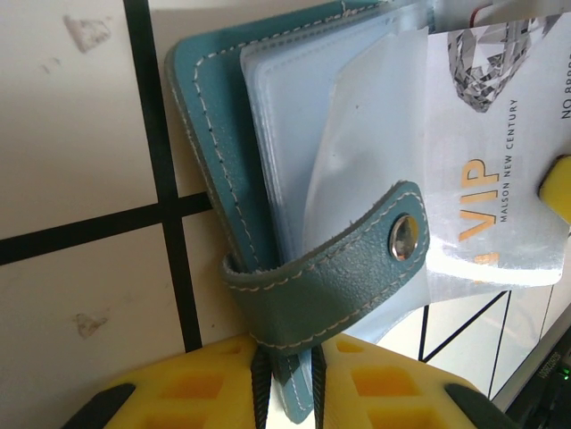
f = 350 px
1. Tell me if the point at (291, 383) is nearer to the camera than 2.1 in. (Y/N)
N
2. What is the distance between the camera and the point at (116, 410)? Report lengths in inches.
2 in
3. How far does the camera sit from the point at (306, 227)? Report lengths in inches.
3 in
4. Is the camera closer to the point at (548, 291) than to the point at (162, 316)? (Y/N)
N
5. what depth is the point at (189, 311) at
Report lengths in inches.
3 in
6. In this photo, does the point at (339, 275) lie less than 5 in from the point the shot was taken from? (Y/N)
Y
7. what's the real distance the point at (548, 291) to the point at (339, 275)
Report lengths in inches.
12 in
